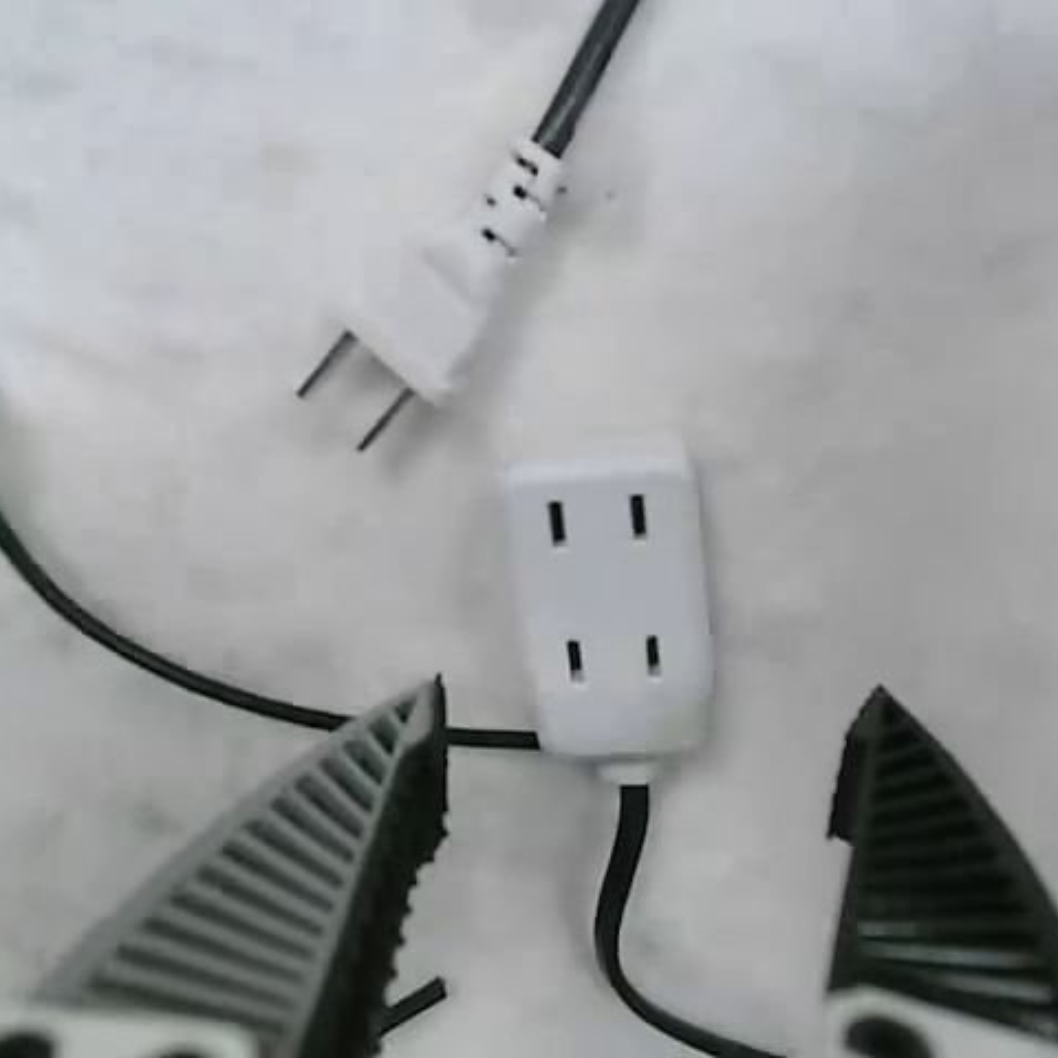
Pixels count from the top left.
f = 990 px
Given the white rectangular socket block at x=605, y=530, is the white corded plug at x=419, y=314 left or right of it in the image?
Left.
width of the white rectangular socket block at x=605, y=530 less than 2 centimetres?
No.
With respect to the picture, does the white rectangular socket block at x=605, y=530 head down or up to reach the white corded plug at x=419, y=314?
Up.
